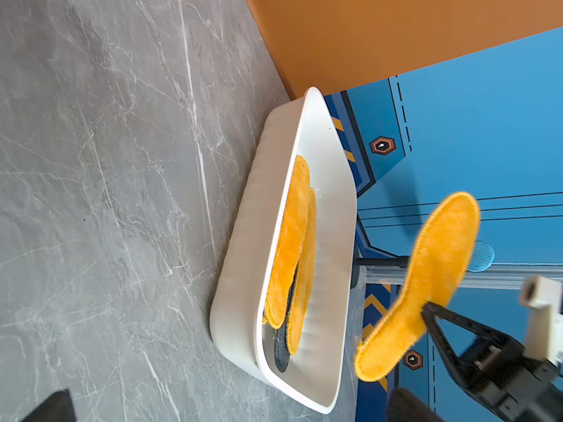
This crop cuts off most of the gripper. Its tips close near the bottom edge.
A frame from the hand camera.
Tool tip moves 400 mm along its heading. Still short of the fuzzy orange insole near <445, 241> afterwards? Reply YES or NO.
=> NO
Is the fuzzy orange insole near <445, 241> right of the gripper or left of it? Use a full sentence.
=> To reach the fuzzy orange insole near <445, 241>, the hand has to go right.
